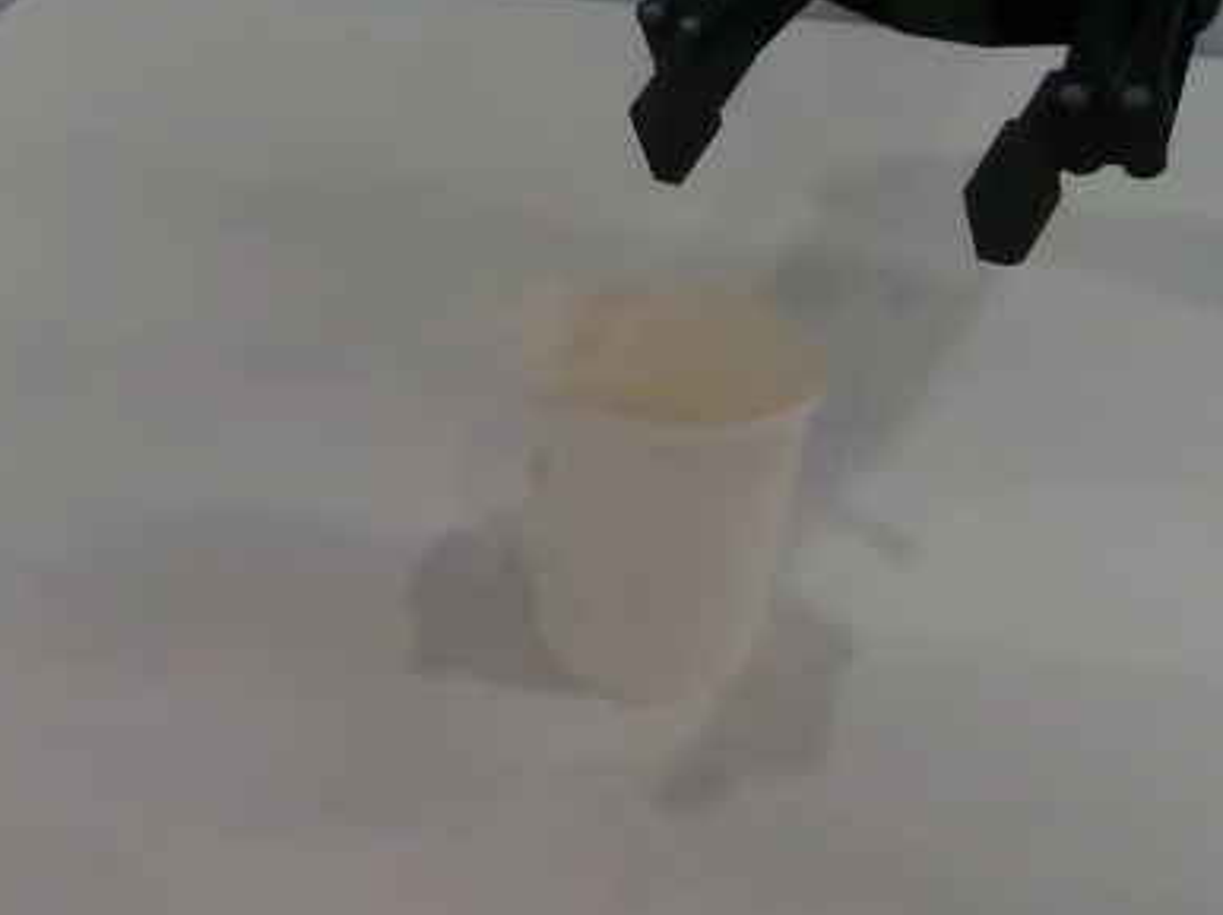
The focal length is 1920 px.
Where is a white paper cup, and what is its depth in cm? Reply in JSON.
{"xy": [663, 508], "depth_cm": 42.4}
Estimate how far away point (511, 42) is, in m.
0.84
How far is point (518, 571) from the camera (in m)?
0.50
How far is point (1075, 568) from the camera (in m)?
0.51
